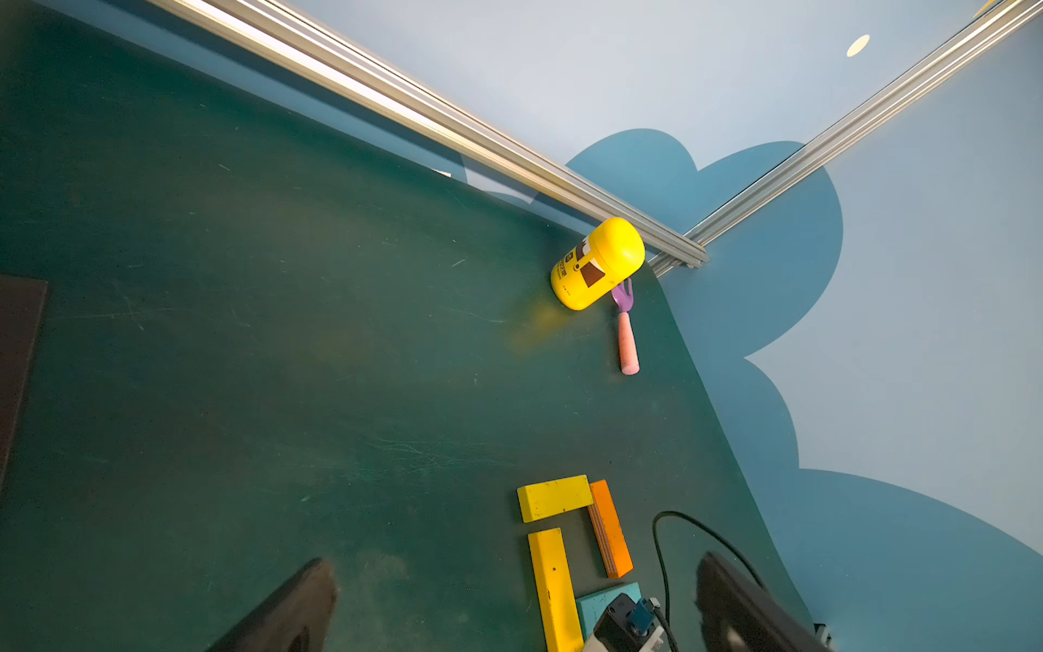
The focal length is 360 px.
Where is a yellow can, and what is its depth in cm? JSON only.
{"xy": [606, 256], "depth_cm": 43.4}
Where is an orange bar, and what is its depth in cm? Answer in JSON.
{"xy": [603, 510], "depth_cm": 37.3}
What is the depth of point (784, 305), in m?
0.641
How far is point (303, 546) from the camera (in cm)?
21.8
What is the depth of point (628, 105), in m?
0.448
